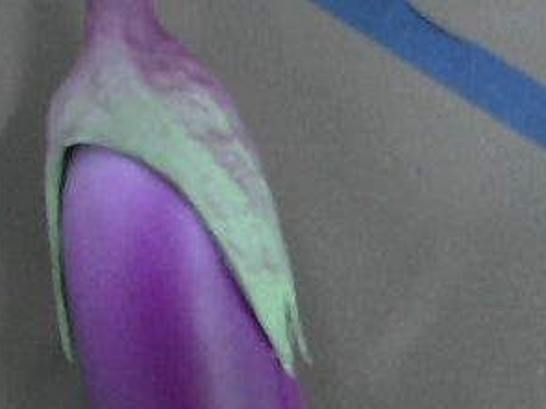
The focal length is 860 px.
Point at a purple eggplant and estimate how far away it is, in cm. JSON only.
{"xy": [178, 322], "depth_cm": 12.9}
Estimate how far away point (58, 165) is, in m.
0.138
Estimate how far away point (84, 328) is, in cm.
13.5
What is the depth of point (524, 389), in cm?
16.2
